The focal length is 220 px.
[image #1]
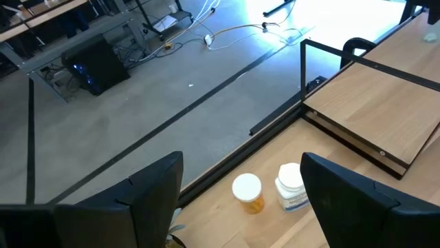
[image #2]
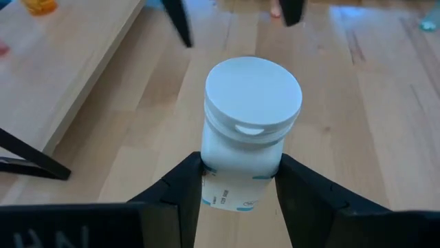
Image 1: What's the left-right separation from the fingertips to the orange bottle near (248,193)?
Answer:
1.1 in right or so.
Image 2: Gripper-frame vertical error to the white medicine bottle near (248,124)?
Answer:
Around 1.1 in up, I think.
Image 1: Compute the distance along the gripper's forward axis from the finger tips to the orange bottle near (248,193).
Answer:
7.0 in more.
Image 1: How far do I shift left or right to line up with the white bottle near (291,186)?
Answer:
Something like 3.3 in right.
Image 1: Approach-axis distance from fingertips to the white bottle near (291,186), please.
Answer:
Around 6.3 in to go.
